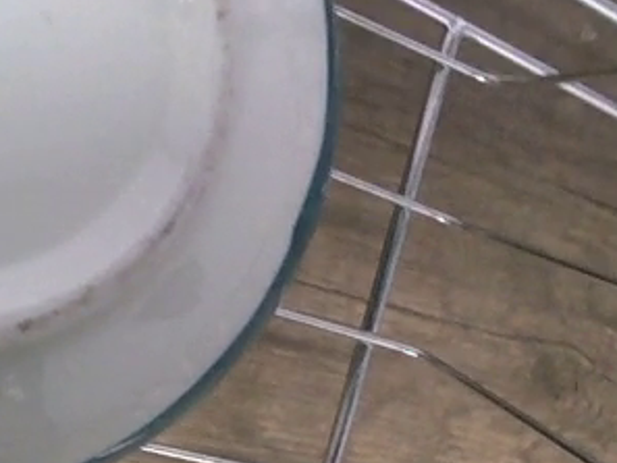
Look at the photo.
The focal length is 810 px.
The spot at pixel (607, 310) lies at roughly 24 centimetres from the camera.
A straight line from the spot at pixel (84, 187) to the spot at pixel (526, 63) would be 17 centimetres long.
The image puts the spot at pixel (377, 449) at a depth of 20 centimetres.
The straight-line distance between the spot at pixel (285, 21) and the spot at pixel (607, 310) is 18 centimetres.
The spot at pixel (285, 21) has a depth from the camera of 9 centimetres.
